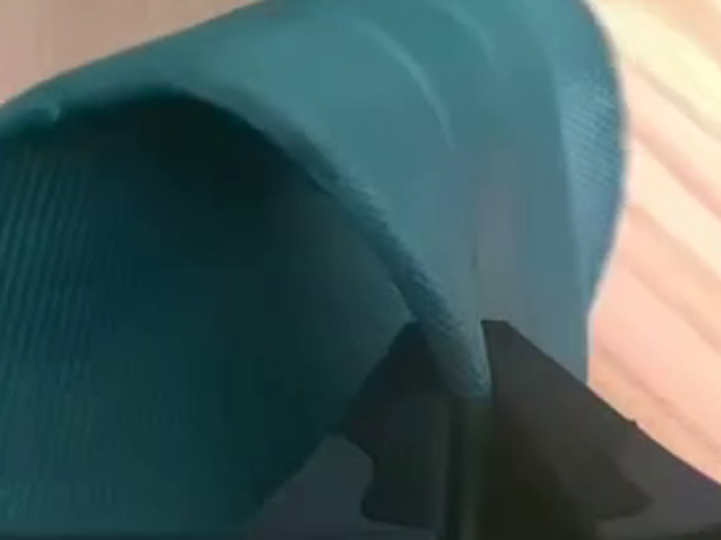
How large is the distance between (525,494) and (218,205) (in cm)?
7.5

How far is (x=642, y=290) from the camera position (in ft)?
1.267

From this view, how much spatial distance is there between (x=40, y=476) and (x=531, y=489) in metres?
0.086

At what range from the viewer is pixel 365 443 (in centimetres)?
7.3

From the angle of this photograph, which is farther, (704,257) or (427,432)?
(704,257)

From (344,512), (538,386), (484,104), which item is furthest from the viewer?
(484,104)

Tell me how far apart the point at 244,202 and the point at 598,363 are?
11.01 inches

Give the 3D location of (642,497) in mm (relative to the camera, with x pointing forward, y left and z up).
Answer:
(64, -21, -17)

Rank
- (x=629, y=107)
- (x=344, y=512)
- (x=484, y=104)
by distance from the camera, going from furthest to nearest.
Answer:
(x=629, y=107), (x=484, y=104), (x=344, y=512)

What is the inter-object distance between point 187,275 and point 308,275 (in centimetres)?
2.0

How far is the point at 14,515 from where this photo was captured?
0.131 metres

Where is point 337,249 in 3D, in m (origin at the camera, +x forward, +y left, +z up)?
(0.135, 0.004, 0.003)

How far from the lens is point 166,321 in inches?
5.39

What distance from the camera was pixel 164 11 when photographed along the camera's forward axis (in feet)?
0.699

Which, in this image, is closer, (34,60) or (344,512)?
(344,512)

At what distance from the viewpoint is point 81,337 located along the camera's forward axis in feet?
0.433

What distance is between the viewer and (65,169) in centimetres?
12.3

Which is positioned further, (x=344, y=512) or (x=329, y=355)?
(x=329, y=355)

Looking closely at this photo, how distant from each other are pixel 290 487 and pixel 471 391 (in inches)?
1.14

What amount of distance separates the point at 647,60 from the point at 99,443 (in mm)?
340

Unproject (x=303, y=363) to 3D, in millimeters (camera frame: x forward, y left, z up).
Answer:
(138, 9, -15)

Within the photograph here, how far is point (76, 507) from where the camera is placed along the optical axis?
0.438 ft

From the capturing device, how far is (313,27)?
0.111 metres
